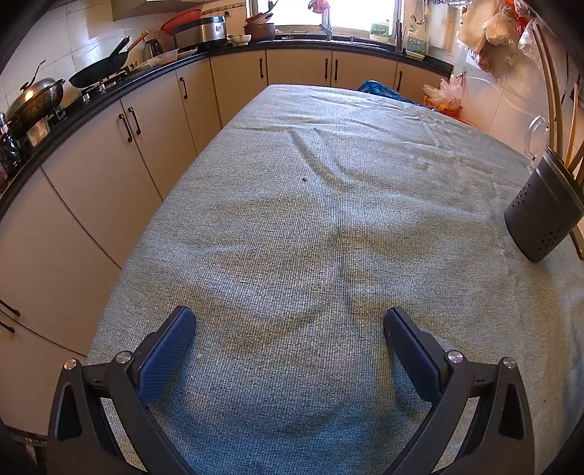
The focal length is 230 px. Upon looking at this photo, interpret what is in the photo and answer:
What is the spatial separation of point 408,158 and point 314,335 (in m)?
0.206

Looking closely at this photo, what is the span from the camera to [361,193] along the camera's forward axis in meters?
0.167

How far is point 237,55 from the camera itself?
935 millimetres

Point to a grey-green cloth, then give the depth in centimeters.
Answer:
(328,190), 16.8 centimeters

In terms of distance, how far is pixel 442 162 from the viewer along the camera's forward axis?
0.209 meters

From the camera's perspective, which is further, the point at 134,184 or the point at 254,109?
the point at 134,184

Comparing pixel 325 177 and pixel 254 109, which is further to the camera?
pixel 254 109

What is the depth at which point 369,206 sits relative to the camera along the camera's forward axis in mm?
159

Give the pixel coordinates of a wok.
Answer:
(102,69)

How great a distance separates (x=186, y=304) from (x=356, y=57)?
1.350m

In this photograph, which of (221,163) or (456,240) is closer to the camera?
(456,240)

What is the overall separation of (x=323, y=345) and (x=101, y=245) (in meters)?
0.846

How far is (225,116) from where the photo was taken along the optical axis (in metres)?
1.291

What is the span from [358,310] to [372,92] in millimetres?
816

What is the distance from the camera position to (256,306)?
0.373 ft

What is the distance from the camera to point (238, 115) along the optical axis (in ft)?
0.870

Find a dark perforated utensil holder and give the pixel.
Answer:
(540, 216)

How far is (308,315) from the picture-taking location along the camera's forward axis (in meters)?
0.111

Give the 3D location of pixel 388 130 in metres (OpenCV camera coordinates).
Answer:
(0.127, -0.146, 0.246)

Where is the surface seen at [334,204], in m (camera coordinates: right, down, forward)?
(0.032, -0.028, 0.159)

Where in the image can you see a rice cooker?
(200, 31)
